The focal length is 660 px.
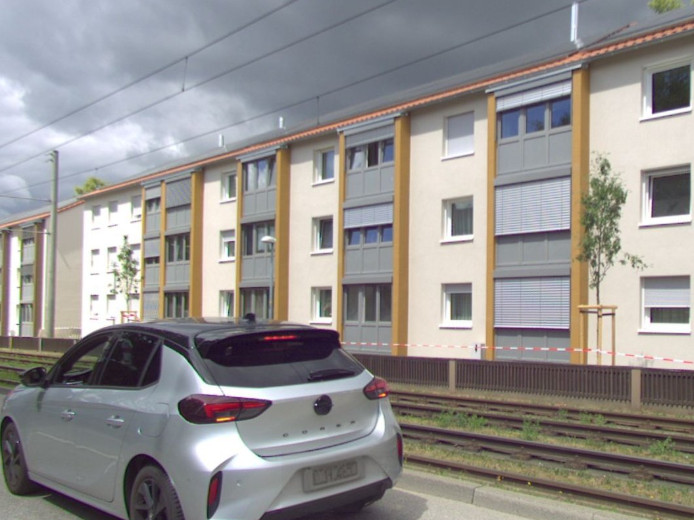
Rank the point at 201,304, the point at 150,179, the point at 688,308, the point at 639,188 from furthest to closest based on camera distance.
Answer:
the point at 150,179
the point at 201,304
the point at 639,188
the point at 688,308

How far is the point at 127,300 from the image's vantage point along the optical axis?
3785 cm

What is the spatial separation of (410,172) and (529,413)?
41.4 ft

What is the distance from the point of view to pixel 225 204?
3149 cm

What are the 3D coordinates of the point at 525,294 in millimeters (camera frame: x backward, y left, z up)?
(-17885, -5000, -942)

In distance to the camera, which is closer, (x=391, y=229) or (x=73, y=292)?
(x=391, y=229)

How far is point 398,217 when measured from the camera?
21.8 metres

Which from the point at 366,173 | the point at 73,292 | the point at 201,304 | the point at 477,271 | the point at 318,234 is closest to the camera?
the point at 477,271

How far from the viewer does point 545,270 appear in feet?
57.6

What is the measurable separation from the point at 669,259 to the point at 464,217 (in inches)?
282

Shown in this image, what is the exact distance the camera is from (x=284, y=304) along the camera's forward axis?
88.0 ft

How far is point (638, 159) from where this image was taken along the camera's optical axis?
16.1 m

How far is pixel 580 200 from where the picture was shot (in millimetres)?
16863

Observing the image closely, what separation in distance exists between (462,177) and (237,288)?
1234 centimetres

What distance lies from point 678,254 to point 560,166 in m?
3.95

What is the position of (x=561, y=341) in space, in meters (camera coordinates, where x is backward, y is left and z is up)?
(-17.06, -5.78, -2.13)

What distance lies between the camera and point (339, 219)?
24.0 metres

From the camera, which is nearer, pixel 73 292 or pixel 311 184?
pixel 311 184

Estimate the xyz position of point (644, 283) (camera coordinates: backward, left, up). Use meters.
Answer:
(-15.91, -7.57, -0.56)

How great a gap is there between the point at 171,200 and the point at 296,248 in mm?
10331

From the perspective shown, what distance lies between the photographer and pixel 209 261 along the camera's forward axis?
104ft

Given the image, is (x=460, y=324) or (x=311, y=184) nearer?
(x=460, y=324)

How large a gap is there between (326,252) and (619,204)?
45.8 ft
